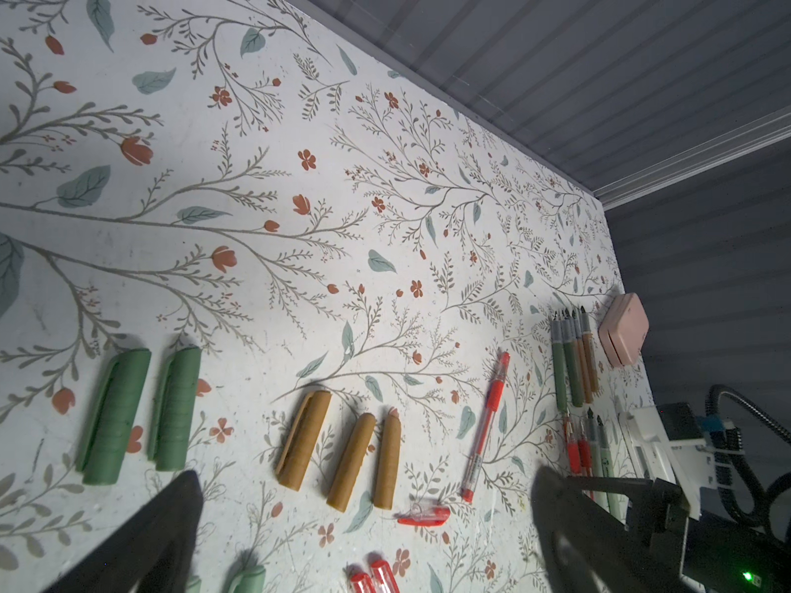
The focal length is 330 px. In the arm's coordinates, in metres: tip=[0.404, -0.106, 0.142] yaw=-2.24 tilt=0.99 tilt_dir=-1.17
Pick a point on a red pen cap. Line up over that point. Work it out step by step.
Red pen cap: pixel (382, 573)
Where the gripper would land: (235, 456)
Gap right in the picture ≈ 0.103 m
Gap up in the picture ≈ -0.071 m
Picture right, in the arm's axes = (cos(yaw), sin(yaw)) = (cos(-2.24), sin(-2.24)) = (-0.620, -0.784)
Picture up, in the arm's axes = (-sin(yaw), cos(yaw)) = (0.784, -0.620)
Move = gap right * picture right + gap up * picture up = 0.103 * (-0.620, -0.784) + (-0.071) * (0.784, -0.620) = (-0.120, -0.037) m
Goal = tip + move = (0.404, -0.106) + (-0.120, -0.037) = (0.284, -0.143) m
Distance to move = sqrt((-0.120)^2 + (-0.037)^2) = 0.126 m
Lined up already (within 0.02 m)? 0.126 >= 0.02, so no
